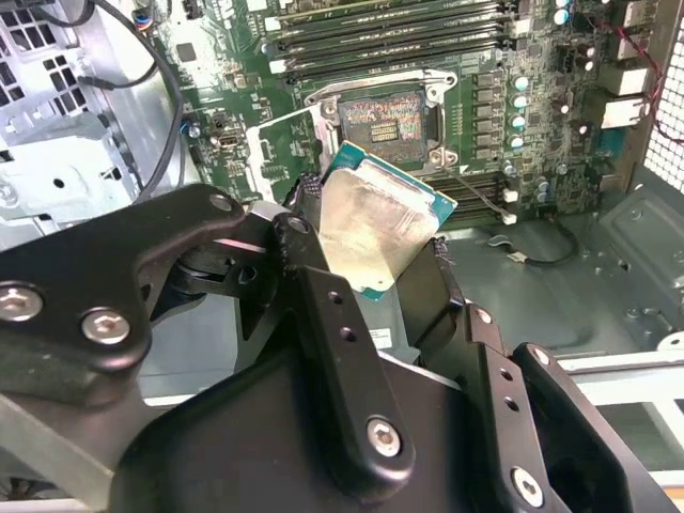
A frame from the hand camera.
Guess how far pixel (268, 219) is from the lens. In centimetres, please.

12.0 cm

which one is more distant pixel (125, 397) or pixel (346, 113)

pixel (346, 113)

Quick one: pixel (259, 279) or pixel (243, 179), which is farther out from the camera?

pixel (243, 179)

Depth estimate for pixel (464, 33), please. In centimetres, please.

26.2 cm

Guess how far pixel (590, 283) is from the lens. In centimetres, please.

27.7 cm

